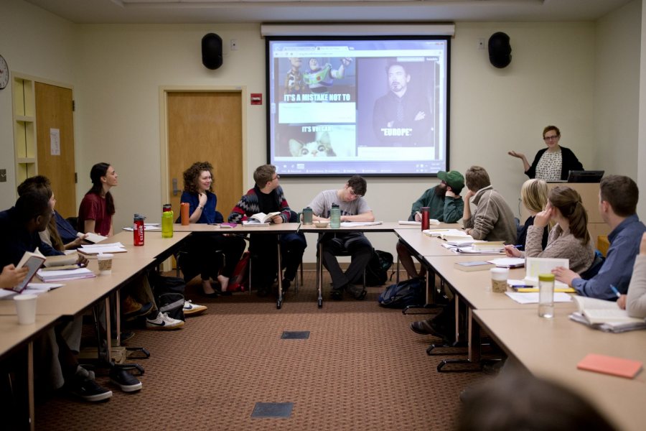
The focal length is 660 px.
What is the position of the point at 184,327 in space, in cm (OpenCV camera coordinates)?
(-104, 84, 496)

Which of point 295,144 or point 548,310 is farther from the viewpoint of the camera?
point 295,144

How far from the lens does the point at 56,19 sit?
6.75 m

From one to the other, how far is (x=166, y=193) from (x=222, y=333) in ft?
10.0

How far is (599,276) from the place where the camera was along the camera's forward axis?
2752mm

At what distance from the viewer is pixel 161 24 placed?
7242mm

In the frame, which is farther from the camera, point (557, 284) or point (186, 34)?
point (186, 34)

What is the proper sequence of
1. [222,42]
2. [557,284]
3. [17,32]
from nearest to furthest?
1. [557,284]
2. [17,32]
3. [222,42]

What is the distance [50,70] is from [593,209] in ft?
18.1

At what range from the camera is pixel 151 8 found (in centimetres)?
659

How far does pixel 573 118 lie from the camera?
23.9 ft

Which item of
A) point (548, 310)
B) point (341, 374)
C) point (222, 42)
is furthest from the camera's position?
point (222, 42)

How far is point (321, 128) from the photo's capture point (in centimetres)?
729

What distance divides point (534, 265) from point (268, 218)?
3057 millimetres

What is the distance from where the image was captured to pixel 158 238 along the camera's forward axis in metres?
5.14

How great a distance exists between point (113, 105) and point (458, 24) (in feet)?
12.8

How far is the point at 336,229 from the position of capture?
556 cm

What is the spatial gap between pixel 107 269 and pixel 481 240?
8.52ft

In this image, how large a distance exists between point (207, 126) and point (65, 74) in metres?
1.57

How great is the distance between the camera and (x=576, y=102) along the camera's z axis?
7.29m

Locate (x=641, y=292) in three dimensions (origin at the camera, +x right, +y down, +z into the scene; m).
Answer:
(1.12, 0.27, 2.31)

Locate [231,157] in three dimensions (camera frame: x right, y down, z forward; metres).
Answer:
(-1.03, -0.65, 7.44)

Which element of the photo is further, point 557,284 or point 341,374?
point 341,374
